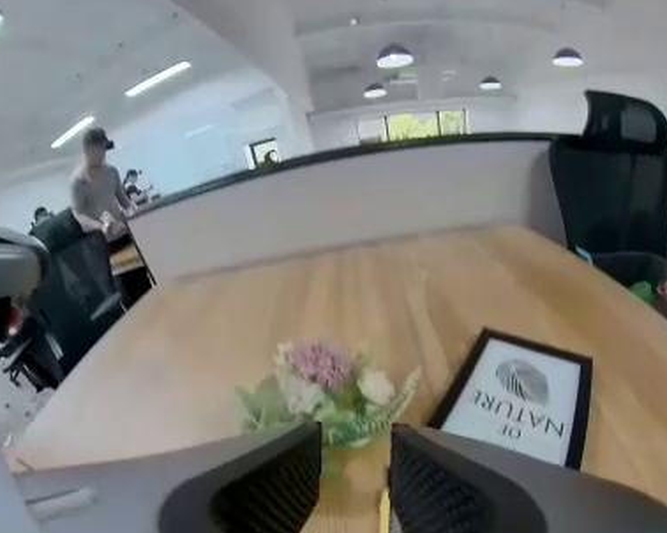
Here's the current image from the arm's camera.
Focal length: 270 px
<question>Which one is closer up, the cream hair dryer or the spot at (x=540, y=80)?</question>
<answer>no cream hair dryer in this image</answer>
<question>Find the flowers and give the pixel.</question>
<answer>(x=322, y=385)</answer>
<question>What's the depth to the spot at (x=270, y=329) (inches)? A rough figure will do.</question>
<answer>19</answer>
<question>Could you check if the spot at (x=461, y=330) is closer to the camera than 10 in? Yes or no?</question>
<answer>no</answer>
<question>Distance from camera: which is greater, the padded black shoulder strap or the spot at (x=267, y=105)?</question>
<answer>not in this picture</answer>
